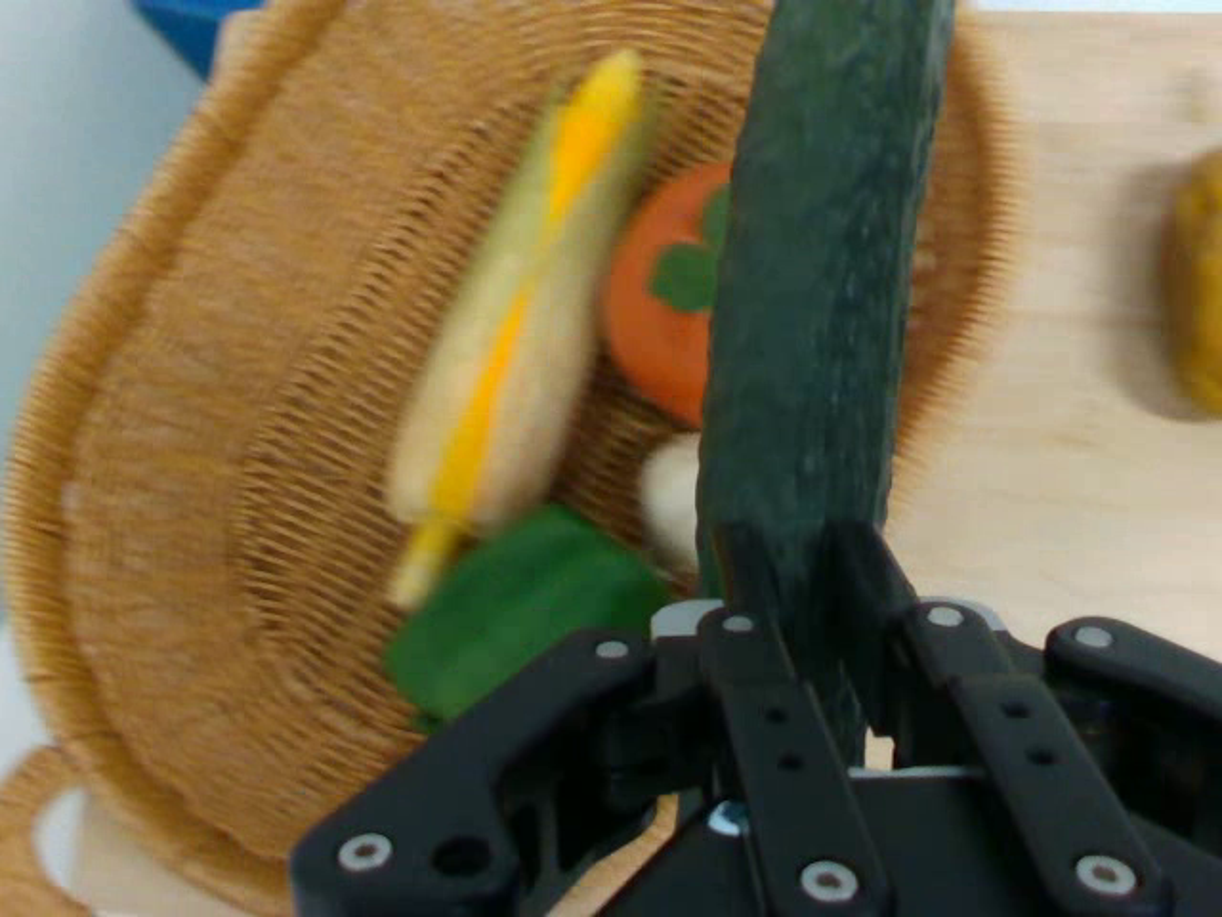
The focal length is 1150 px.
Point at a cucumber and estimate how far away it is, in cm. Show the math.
Position in the image: (850, 75)
Edge pixels: (710, 354), (899, 378)
Size in pixels = √((899 − 710)² + (378 − 354)²) = 191 px
Actual size ≈ 3.3 cm
Depth = focal length × actual size ÷ size in pixels = 1150 × 3.3 ÷ 191 = 19.9 cm
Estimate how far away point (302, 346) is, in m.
0.440
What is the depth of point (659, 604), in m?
0.348
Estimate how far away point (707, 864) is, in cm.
10.6
